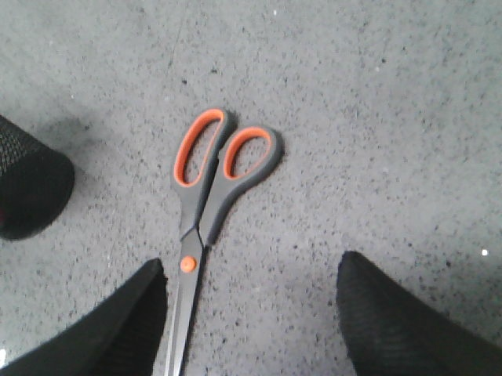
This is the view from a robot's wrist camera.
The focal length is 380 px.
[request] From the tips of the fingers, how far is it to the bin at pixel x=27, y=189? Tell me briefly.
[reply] Distance is 24.2 centimetres.
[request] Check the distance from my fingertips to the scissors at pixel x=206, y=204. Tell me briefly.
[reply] Distance is 14.6 centimetres.
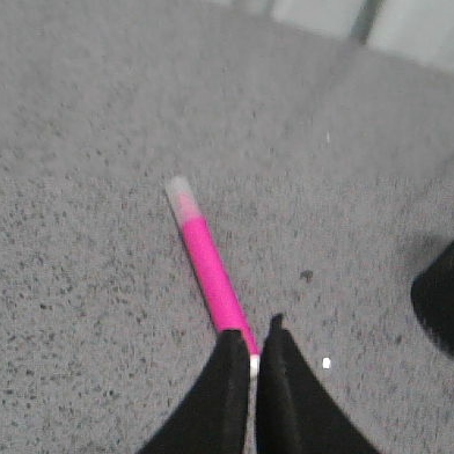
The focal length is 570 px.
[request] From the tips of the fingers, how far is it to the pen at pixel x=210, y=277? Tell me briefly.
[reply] Distance is 18.5 centimetres.
